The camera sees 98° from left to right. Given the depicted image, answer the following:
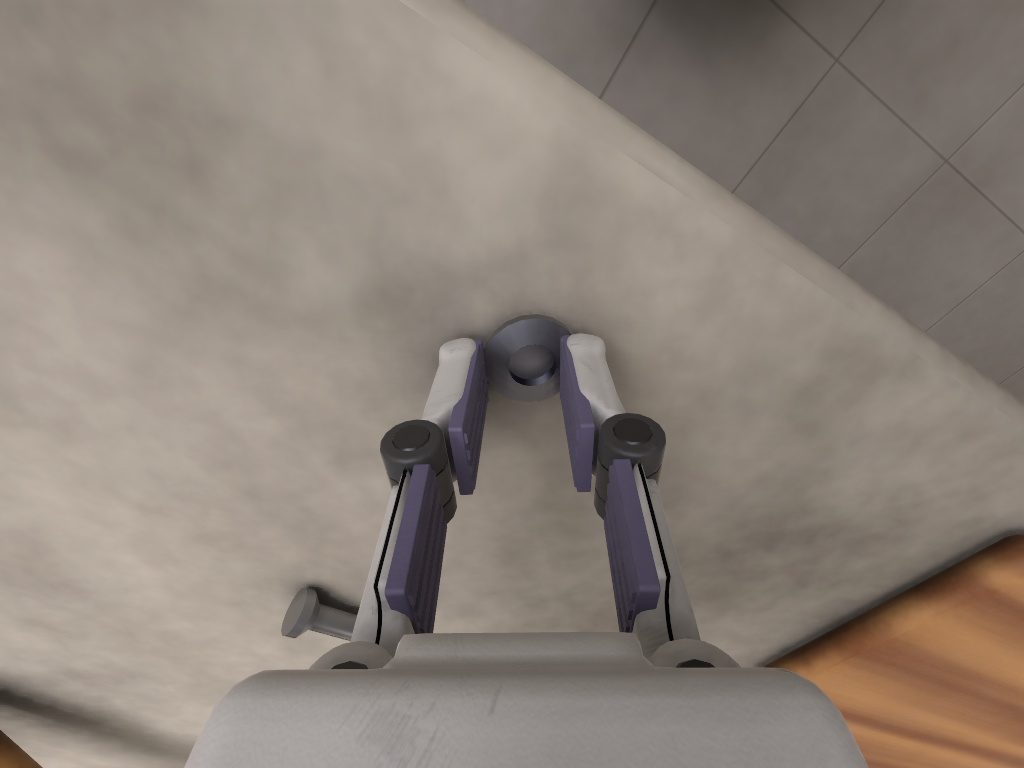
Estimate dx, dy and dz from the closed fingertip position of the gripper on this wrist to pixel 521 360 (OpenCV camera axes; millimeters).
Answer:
(0, -11, 13)

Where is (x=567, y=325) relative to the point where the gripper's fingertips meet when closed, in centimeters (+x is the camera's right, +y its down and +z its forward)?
(1.5, -2.2, 0.7)

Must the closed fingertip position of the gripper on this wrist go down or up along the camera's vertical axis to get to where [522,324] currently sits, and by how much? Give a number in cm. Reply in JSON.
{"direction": "up", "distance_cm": 2.2}

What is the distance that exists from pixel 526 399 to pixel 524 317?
0.100 ft

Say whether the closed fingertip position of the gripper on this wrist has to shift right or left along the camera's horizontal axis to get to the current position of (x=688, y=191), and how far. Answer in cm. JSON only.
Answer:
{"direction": "right", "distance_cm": 4.6}

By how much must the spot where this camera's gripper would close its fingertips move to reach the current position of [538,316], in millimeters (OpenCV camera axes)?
(5, -24, 3)

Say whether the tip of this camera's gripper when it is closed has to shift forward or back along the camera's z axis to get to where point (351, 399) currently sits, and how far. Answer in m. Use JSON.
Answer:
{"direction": "forward", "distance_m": 0.023}

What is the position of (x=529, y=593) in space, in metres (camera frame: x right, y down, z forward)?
(0.009, 0.109, 0.233)

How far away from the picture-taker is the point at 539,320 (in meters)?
0.14

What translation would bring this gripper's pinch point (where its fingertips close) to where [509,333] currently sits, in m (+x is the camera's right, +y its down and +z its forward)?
(-0.004, -0.019, 0.003)

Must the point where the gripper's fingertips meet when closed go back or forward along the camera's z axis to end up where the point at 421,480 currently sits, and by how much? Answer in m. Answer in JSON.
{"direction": "back", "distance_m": 0.043}

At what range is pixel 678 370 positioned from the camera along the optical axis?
15.4 cm

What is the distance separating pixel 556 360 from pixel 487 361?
0.02m

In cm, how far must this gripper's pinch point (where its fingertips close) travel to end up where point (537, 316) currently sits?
2.5

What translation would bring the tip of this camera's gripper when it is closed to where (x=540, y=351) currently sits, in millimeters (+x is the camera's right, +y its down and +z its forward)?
(6, -14, 12)

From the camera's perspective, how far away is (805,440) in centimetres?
17.4

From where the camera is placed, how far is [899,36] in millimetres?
701

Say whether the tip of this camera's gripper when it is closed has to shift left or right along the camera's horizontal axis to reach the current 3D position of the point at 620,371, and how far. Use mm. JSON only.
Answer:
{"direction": "right", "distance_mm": 34}

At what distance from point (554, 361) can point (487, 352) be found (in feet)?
0.08

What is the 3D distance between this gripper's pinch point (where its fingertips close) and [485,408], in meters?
0.01
